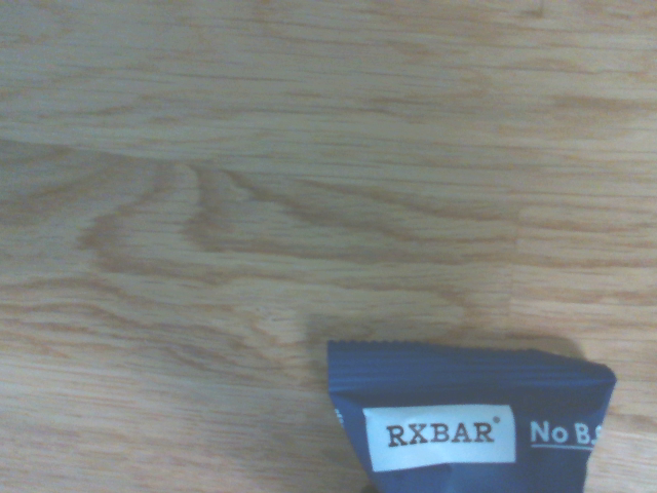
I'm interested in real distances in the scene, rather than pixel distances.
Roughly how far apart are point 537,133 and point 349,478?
3.85 inches

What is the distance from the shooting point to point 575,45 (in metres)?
0.163

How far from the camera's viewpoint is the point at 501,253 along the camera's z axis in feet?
0.514

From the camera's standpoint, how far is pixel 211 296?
6.06 inches

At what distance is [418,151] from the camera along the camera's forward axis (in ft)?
0.521

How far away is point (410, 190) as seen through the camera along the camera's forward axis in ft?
0.517

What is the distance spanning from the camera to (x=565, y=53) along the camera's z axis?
162 mm

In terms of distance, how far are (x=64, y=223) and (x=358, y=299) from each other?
75 millimetres

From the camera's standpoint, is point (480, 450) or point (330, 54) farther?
point (330, 54)

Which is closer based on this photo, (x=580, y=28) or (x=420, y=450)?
(x=420, y=450)

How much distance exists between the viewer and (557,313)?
156 mm

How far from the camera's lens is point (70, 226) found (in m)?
0.155

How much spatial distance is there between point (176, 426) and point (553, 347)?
3.70 inches

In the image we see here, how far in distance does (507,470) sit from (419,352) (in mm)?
30

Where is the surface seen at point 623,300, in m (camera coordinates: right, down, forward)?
(0.073, 0.015, 0.156)

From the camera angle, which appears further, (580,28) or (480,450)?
(580,28)

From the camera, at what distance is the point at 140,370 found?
0.152 m

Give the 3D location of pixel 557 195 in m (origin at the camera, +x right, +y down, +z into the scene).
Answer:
(0.058, -0.011, 0.159)

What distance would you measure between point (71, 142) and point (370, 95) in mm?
76

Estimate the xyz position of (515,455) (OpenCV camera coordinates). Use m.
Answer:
(0.039, 0.045, 0.131)

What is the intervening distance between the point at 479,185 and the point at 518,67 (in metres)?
0.033
